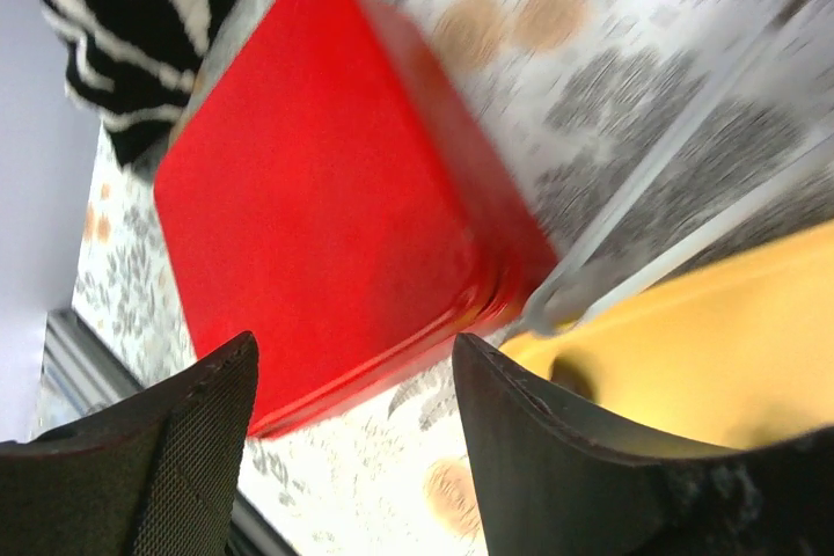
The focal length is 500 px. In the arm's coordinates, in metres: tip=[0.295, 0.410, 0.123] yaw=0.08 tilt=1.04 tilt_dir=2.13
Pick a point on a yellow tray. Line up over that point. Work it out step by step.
Yellow tray: at (710, 358)
Where the gripper would land: (435, 332)
Error right in the image ≈ 0.079 m
Error up in the image ≈ -0.011 m
Image right, in the arm's axes = (cos(yaw), sin(yaw)) = (cos(0.08), sin(0.08)) = (0.997, 0.080)
Image up, in the arm's axes = (-sin(yaw), cos(yaw)) = (-0.080, 0.997)
Move = error right * image right + error up * image up = 0.079 * (0.997, 0.080) + (-0.011) * (-0.080, 0.997) = (0.080, -0.005) m
New position = tip + move = (0.295, 0.410) + (0.080, -0.005) = (0.375, 0.405) m
Length of the move = sqrt(0.080^2 + (-0.005)^2) = 0.080 m
Lined up before the move (within 0.02 m)? 0.080 >= 0.02, so no
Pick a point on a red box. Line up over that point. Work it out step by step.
Red box: at (359, 248)
Where the gripper would land: (435, 332)
Error right in the image ≈ -0.036 m
Error up in the image ≈ 0.033 m
Image right, in the arm's axes = (cos(yaw), sin(yaw)) = (cos(0.08), sin(0.08)) = (0.997, 0.080)
Image up, in the arm's axes = (-sin(yaw), cos(yaw)) = (-0.080, 0.997)
Move = error right * image right + error up * image up = -0.036 * (0.997, 0.080) + 0.033 * (-0.080, 0.997) = (-0.039, 0.030) m
New position = tip + move = (0.295, 0.410) + (-0.039, 0.030) = (0.256, 0.440) m
Length of the move = sqrt((-0.039)^2 + 0.030^2) = 0.049 m
Lined up before the move (within 0.02 m)? 0.049 >= 0.02, so no
